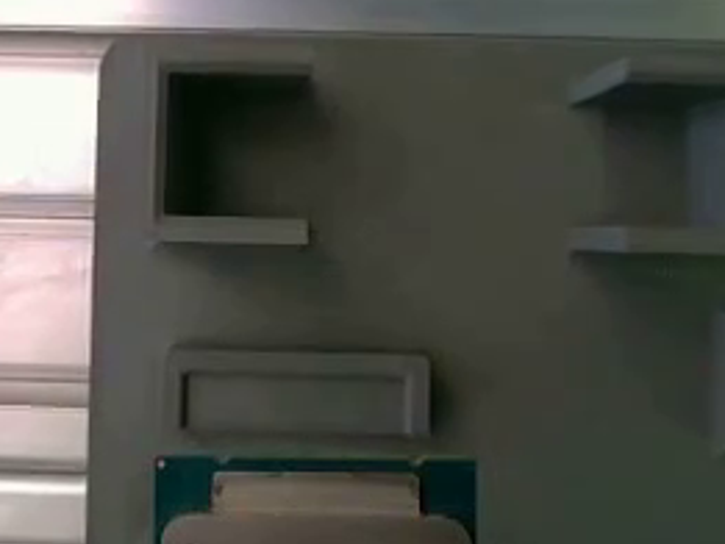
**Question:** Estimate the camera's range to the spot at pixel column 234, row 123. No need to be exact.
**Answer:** Approx. 25cm

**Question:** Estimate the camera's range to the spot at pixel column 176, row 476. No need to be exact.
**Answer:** Approx. 16cm

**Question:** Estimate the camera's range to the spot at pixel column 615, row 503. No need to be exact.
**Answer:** Approx. 26cm

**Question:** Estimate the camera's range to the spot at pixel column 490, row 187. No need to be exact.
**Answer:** Approx. 26cm

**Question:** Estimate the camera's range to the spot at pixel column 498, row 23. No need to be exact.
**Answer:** Approx. 26cm

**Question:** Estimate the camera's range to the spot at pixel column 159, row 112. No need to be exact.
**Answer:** Approx. 21cm

